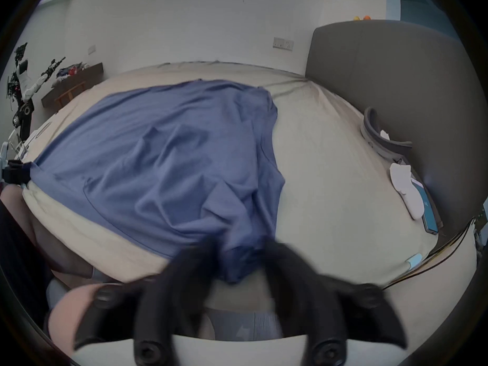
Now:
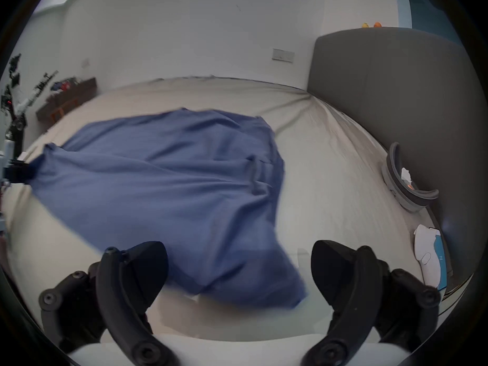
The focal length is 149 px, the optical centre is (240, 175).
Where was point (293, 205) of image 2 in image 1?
[284, 129]
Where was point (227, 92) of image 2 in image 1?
[232, 72]
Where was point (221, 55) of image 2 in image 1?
[225, 42]
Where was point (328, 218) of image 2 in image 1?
[309, 139]
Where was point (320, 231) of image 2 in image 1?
[304, 143]
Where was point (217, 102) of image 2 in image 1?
[225, 78]
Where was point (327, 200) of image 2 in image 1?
[309, 131]
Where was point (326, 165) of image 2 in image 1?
[310, 117]
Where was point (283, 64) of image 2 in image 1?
[282, 51]
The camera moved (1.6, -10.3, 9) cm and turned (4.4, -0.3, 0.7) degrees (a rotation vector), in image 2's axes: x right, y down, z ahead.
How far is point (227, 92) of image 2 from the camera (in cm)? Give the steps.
Match in image 1: (232, 72)
Lens distortion: too large to triangulate
Depth ~ 58.1 cm
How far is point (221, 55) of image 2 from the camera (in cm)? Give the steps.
Match in image 1: (225, 42)
Lens distortion: too large to triangulate
Depth ~ 93.7 cm
